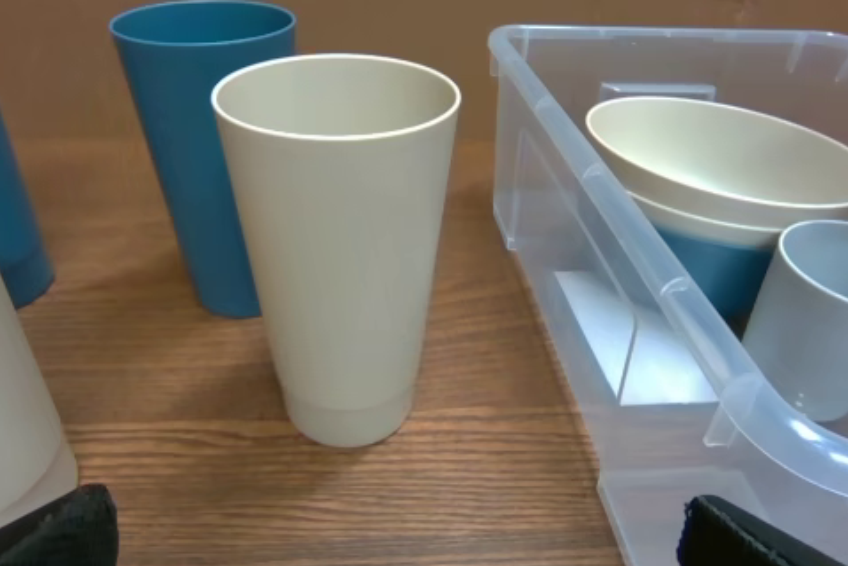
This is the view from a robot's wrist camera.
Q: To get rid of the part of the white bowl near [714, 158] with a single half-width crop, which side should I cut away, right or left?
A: Right
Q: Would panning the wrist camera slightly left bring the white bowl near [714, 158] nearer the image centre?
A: No
